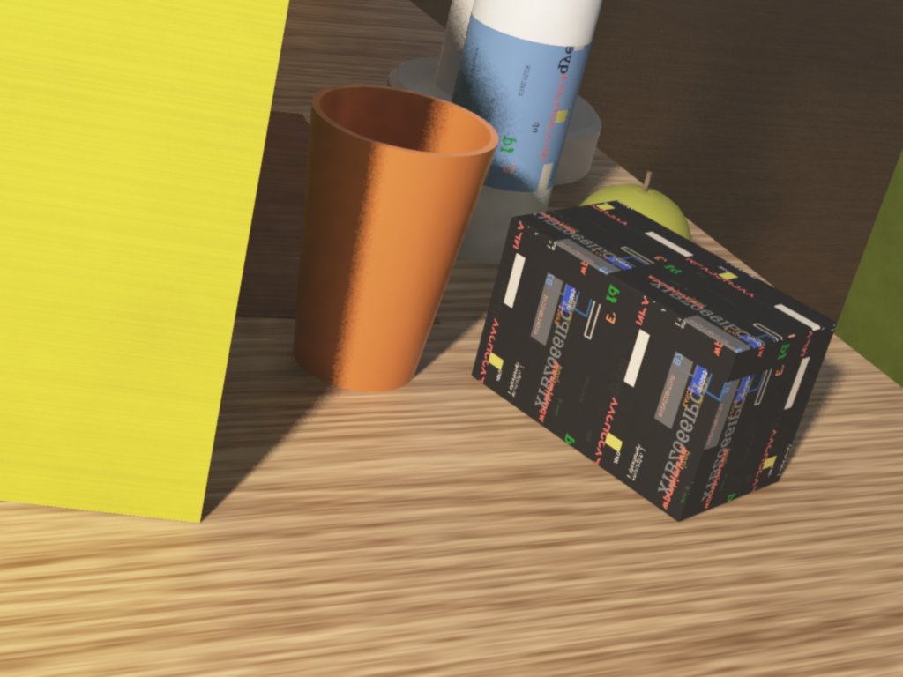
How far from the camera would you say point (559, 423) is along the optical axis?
23.71 inches

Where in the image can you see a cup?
(382, 228)

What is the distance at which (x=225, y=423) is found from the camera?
22.01 inches

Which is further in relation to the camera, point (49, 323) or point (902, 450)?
point (902, 450)

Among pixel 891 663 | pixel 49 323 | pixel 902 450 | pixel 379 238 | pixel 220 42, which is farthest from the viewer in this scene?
pixel 902 450

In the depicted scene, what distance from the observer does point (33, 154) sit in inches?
17.02

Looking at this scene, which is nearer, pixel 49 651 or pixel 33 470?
pixel 49 651

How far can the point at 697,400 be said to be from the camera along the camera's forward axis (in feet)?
1.802

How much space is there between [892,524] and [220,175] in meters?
0.319

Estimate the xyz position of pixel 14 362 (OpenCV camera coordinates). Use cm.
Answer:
(-13.6, 0.8, 46.3)

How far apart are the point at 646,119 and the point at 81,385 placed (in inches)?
128.16

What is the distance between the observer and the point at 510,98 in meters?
0.708

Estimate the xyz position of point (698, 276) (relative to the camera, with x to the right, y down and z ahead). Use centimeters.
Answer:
(9.8, -2.5, 58.8)

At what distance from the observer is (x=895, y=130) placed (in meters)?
4.037

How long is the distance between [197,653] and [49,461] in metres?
0.086

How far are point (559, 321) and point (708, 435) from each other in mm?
80

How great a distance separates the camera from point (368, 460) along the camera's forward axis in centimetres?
55.8

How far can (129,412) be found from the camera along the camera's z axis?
1.562 feet
